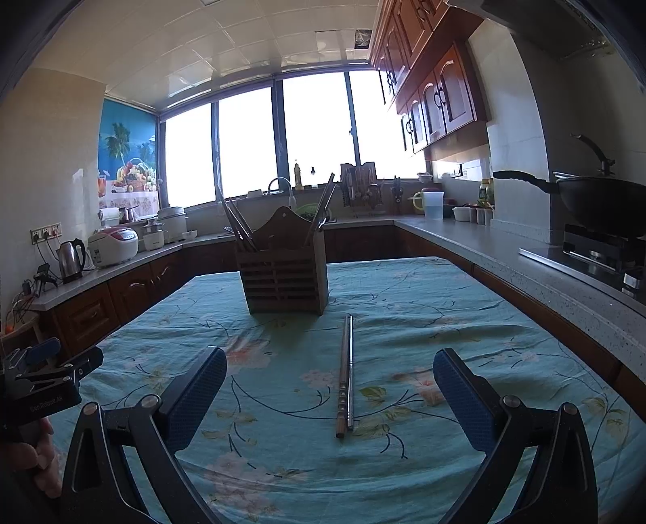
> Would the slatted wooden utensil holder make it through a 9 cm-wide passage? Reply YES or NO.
NO
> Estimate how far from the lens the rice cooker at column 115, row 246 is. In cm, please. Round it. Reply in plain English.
From the viewpoint of this photo, the rice cooker at column 115, row 246 is 99 cm away.
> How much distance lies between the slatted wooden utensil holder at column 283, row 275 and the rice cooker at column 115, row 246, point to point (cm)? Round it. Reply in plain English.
From the slatted wooden utensil holder at column 283, row 275 to the rice cooker at column 115, row 246 it is 124 cm.
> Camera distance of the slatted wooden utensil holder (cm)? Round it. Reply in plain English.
As far as I can tell, the slatted wooden utensil holder is 42 cm from the camera.
